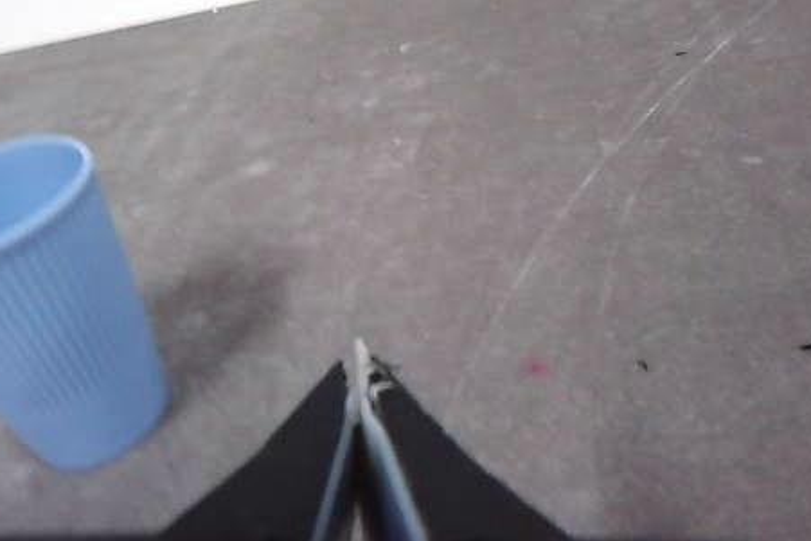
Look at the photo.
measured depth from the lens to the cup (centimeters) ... 25.8
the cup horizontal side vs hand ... left
